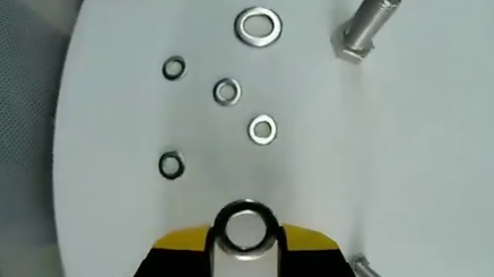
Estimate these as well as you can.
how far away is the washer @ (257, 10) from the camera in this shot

About 171 millimeters

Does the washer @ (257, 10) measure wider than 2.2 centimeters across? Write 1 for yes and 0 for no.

1

